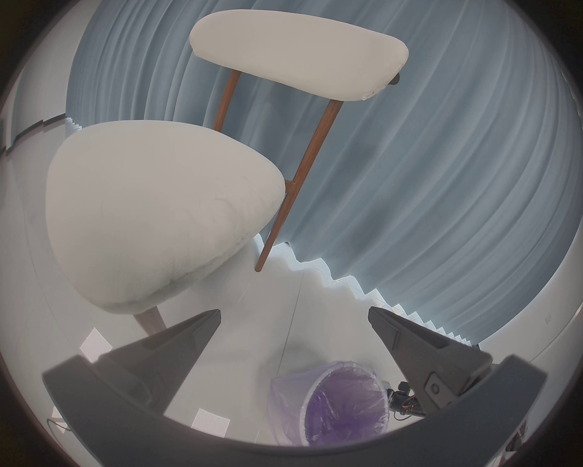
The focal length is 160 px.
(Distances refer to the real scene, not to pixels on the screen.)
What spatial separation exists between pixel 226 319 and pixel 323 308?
40.0cm

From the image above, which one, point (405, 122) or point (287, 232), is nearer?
point (405, 122)

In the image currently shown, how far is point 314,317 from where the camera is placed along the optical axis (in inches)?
22.97

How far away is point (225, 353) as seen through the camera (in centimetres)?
36.5

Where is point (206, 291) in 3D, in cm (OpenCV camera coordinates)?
(-28.4, 19.4, 47.0)

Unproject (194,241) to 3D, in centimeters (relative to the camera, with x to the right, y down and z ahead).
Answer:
(-6.6, 0.5, 9.7)

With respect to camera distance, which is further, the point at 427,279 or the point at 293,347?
the point at 427,279

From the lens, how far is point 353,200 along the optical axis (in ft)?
1.742

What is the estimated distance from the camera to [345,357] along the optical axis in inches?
19.85

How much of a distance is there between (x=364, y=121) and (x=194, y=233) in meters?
0.562

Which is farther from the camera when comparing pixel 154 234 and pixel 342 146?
pixel 342 146

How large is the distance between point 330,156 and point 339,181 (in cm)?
8.9

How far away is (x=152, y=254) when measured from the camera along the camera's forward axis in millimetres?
75

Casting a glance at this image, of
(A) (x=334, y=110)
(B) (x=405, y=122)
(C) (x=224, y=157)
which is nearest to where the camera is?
(C) (x=224, y=157)

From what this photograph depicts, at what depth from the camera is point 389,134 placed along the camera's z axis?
13.97 inches

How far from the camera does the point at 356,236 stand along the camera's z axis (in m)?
0.628

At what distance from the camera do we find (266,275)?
62.8 cm

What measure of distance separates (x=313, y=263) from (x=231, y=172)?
2.270 feet

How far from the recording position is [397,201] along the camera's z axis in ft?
1.588

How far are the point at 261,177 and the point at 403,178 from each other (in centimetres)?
51.6

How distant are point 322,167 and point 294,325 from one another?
1.865 ft

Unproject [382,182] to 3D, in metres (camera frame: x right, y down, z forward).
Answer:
(0.325, -0.184, 0.502)

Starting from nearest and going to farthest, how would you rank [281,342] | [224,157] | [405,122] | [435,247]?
[224,157], [405,122], [281,342], [435,247]
